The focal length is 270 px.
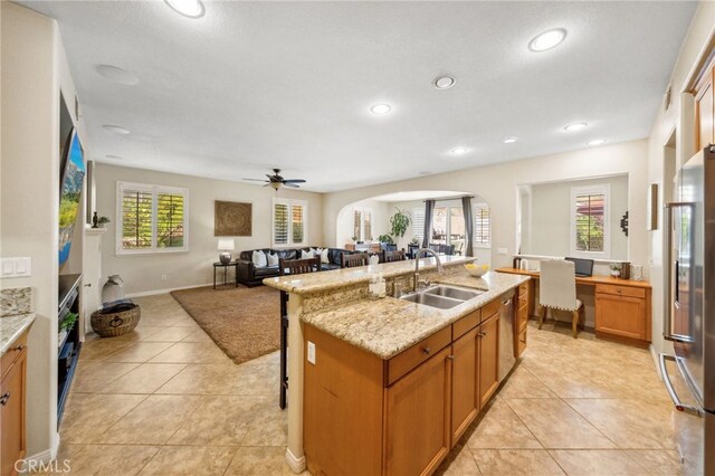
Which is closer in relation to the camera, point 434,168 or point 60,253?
point 60,253

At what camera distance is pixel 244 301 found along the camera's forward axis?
203 inches

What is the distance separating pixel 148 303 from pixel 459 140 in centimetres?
601

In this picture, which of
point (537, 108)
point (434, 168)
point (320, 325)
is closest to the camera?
point (320, 325)

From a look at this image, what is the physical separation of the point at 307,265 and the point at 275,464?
5.35ft

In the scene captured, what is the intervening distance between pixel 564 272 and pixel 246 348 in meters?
4.11

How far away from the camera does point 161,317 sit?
4277 mm

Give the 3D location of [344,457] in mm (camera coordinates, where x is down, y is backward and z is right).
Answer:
(1104, -1363, -65)

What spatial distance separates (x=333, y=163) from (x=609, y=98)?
3.66m

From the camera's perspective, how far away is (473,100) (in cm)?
252

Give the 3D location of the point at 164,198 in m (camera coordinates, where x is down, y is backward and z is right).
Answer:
(-0.86, -5.86, -4.17)

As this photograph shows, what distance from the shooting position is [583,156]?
3.92m

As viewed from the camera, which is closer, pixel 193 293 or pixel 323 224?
pixel 193 293

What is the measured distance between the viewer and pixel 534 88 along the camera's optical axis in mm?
2318

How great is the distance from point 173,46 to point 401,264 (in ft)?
8.11

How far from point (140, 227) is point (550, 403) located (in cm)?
711

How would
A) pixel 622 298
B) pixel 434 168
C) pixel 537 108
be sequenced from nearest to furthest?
1. pixel 537 108
2. pixel 622 298
3. pixel 434 168

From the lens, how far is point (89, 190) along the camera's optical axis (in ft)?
12.0

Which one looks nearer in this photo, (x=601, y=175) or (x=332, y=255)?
(x=601, y=175)

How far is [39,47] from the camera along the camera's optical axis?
160 centimetres

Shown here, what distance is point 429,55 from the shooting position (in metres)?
1.89

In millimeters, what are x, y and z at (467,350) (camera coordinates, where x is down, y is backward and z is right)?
(739, -1785, 725)

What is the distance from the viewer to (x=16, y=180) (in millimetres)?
1548
